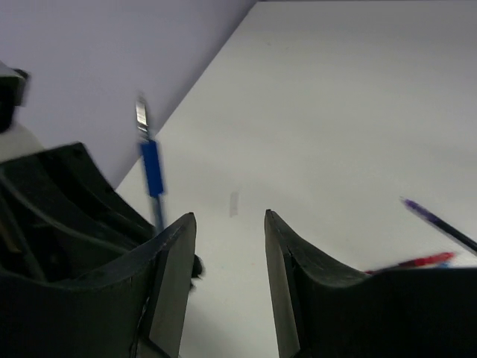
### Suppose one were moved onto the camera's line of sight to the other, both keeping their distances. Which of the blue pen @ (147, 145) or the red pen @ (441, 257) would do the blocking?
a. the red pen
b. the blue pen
b. the blue pen

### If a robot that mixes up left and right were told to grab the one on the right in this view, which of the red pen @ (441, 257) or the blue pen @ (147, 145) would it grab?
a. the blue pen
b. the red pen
a. the blue pen

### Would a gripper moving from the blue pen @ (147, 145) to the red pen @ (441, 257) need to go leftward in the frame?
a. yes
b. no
b. no

